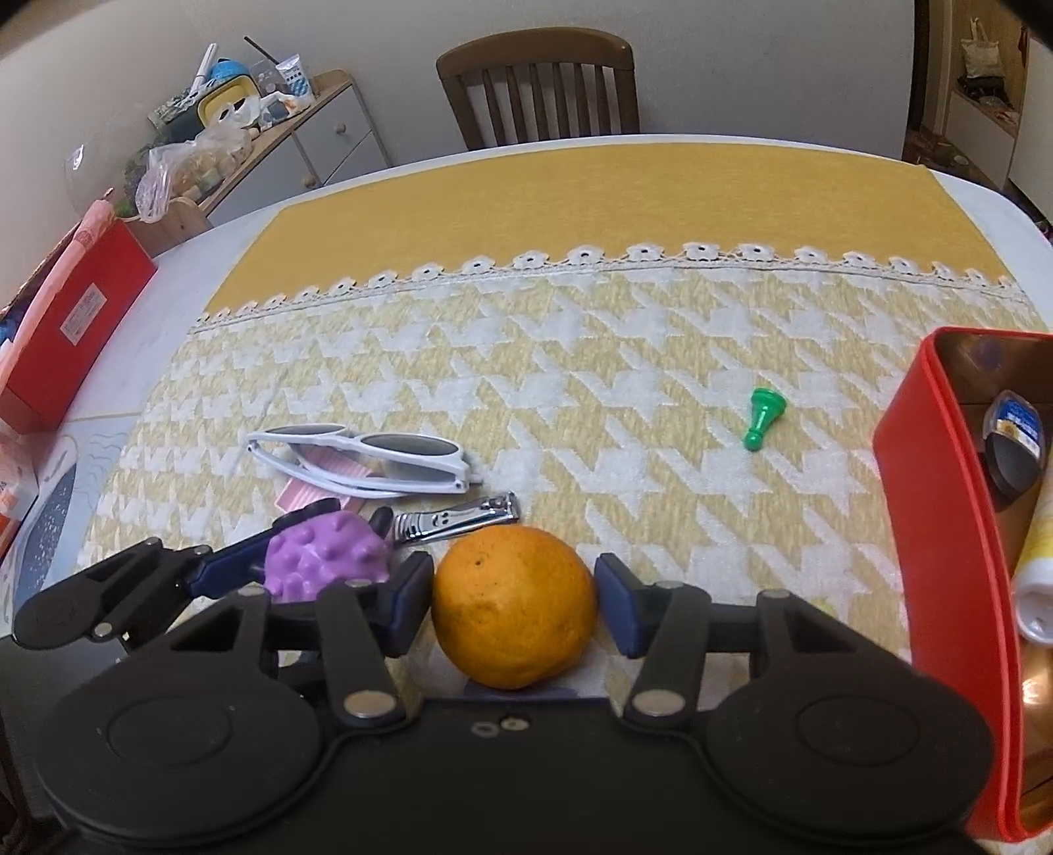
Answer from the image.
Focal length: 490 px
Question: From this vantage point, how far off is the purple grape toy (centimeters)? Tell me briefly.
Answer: The camera is separated from the purple grape toy by 16.4 centimeters.

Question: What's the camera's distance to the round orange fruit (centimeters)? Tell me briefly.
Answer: From where the picture was taken, the round orange fruit is about 11.9 centimeters away.

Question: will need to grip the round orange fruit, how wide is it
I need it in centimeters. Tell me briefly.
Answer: The estimated width of the round orange fruit is 4.4 centimeters.

